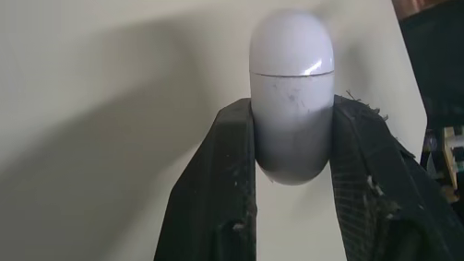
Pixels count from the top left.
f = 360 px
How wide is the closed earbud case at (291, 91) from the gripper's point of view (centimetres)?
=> 1.9 cm
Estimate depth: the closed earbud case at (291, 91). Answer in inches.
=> 3.1 in
